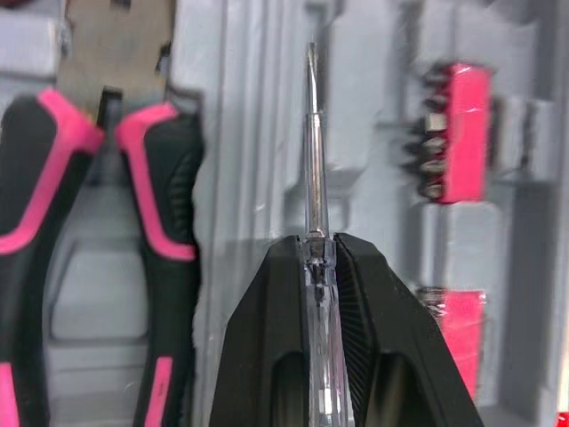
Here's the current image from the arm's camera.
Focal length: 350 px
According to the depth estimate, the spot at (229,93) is 4.1 inches from the camera.
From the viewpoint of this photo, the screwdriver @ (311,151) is 4.3 inches away.
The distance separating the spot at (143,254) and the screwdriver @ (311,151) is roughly 2.3 inches.
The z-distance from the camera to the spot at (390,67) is 4.7 inches.
